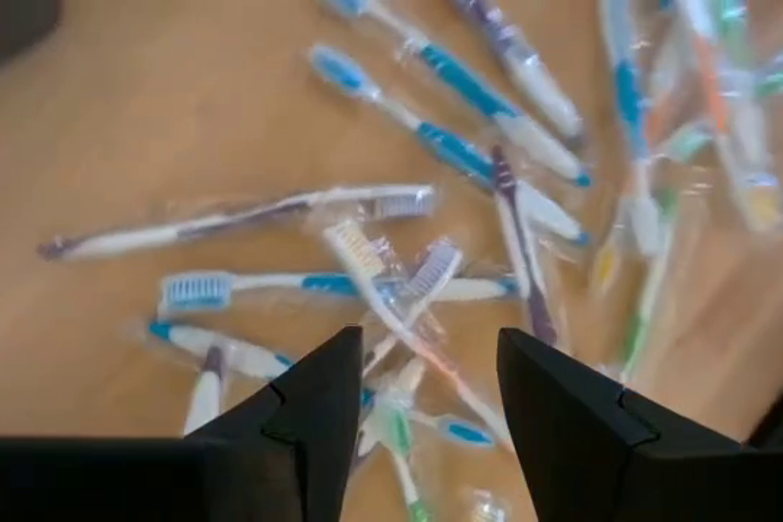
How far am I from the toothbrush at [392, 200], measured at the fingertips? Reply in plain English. The toothbrush at [392, 200] lies roughly 5 inches from the fingertips.
